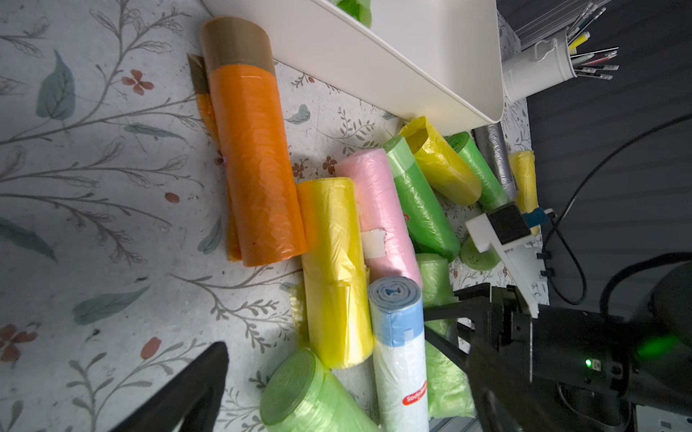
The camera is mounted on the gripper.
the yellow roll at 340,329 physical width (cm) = 5
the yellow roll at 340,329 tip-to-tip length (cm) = 13
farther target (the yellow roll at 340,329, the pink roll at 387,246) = pink roll
